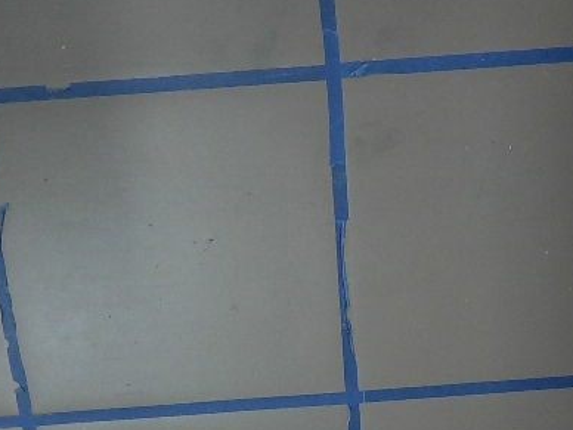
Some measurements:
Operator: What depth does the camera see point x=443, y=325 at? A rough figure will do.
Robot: 49 centimetres.
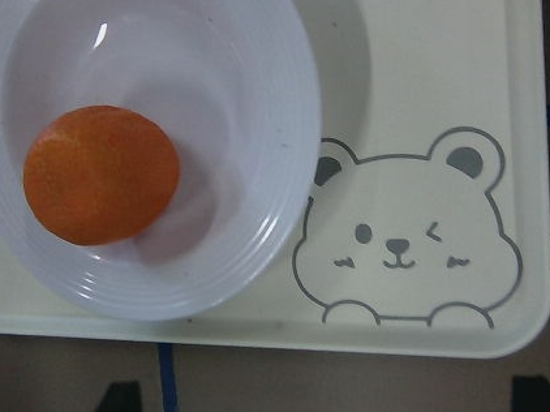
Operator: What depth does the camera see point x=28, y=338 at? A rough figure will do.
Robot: 42 centimetres.
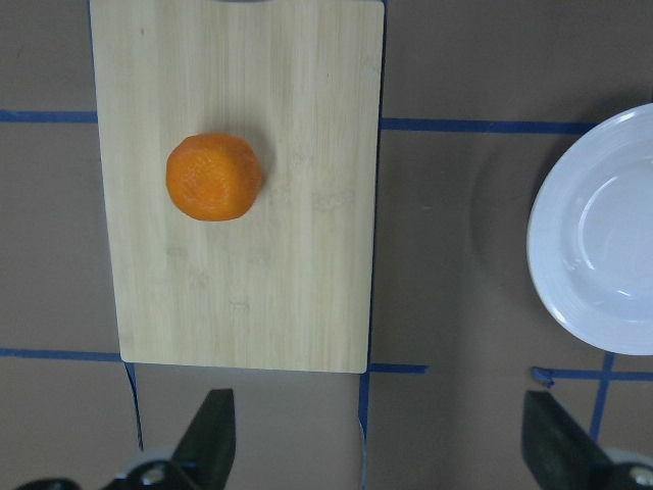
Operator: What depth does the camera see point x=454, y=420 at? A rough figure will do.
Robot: 50 centimetres.
